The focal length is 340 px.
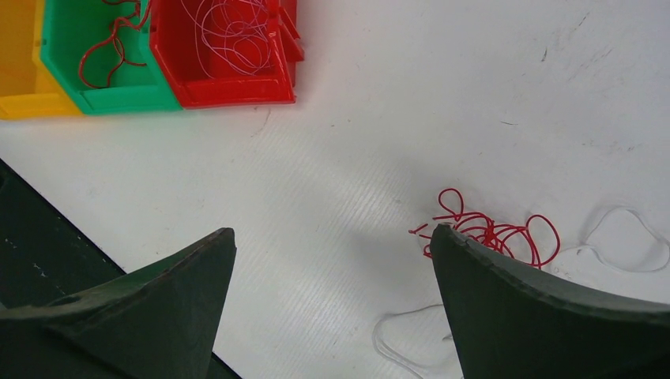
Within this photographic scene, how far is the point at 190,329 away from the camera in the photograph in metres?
0.10

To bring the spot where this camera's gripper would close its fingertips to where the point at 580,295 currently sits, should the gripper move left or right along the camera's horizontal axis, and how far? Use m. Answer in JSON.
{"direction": "right", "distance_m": 0.054}

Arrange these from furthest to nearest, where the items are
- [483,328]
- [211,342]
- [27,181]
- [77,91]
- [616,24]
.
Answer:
[27,181], [77,91], [616,24], [211,342], [483,328]

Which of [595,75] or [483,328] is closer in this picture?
[483,328]

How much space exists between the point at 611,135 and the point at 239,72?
352 mm

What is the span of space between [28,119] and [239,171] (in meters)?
0.30

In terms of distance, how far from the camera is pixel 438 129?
317mm

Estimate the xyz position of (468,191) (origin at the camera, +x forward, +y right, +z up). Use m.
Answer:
(0.307, 0.120, 0.001)

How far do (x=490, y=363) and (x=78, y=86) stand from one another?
1.412 feet

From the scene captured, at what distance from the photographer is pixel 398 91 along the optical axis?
1.074ft

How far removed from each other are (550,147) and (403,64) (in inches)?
5.98

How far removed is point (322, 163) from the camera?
1.109ft

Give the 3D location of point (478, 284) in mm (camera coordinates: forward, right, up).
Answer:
(101, 43, -28)

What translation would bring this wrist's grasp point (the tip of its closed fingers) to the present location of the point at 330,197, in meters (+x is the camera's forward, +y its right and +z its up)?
(0.185, -0.004, 0.013)

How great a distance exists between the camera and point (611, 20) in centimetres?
29.3

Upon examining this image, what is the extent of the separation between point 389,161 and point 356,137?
0.129 ft

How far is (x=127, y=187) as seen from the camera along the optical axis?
1.266ft

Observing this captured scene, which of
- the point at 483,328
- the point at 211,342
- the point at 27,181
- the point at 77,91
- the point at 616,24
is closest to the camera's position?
the point at 483,328

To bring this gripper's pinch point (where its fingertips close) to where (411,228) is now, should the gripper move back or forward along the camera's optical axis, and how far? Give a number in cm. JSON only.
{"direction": "forward", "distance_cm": 16.6}

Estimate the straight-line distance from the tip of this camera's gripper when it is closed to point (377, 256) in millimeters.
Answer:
180

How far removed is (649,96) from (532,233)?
0.15 metres

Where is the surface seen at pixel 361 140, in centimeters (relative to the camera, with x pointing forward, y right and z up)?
(33.1, 2.5, 5.0)

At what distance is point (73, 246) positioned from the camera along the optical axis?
39.7 cm

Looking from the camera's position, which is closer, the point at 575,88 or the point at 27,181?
the point at 575,88

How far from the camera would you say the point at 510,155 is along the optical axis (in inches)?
11.88

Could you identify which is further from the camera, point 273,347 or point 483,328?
point 273,347

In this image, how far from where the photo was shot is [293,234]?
339mm
